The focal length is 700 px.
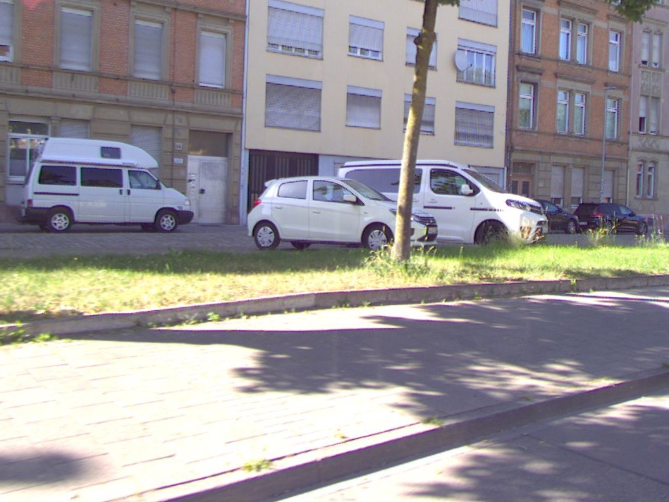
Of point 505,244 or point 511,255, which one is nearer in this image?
point 511,255

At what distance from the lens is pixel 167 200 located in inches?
793

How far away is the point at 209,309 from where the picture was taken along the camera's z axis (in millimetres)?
6966

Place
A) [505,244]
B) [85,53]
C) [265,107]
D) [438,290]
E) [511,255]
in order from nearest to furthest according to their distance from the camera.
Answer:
1. [438,290]
2. [511,255]
3. [505,244]
4. [85,53]
5. [265,107]

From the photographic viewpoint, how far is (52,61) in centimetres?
2171

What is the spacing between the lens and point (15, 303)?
632cm

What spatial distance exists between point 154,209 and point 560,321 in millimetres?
14526

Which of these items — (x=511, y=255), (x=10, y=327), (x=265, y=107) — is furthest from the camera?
(x=265, y=107)

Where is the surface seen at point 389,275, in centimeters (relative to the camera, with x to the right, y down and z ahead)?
(70, 30, 903)

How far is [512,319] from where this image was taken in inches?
302

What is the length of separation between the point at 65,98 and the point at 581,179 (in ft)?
84.1

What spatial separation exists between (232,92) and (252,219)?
12185 millimetres

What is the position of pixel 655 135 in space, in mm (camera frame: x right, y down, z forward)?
(17967, -6180, 38689)

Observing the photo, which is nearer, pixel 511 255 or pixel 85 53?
pixel 511 255

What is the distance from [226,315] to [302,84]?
2083 cm

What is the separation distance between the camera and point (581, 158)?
3574 cm

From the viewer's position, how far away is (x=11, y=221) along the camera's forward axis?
816 inches

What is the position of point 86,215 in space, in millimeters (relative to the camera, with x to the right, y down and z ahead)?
(-6747, -939, 19042)

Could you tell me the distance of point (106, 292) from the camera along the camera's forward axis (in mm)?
6913

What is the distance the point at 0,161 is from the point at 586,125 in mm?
27838

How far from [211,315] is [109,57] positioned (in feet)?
59.7

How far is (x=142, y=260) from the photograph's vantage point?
358 inches

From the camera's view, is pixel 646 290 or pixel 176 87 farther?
pixel 176 87
